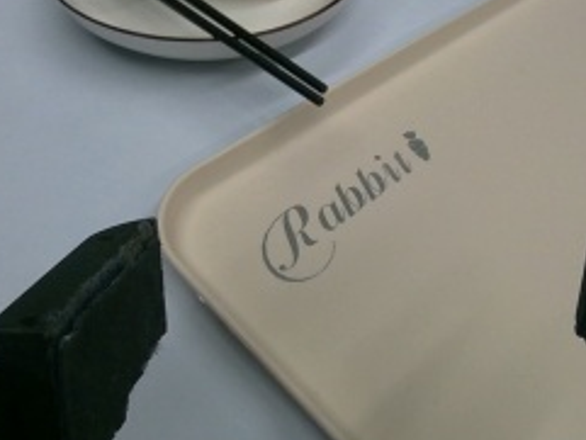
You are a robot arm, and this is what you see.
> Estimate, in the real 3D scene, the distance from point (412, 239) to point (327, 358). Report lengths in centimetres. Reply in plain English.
Best guess: 6 cm.
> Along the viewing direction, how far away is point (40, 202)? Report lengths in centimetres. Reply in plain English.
Estimated at 24 cm.
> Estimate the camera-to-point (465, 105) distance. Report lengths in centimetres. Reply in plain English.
I'd estimate 27 cm.
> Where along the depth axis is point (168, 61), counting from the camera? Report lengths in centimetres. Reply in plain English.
Point (168, 61) sits about 30 cm away.
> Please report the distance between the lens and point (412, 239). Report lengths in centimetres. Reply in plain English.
It's about 22 cm away.
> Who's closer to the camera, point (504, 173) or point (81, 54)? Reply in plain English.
Point (504, 173), it seems.
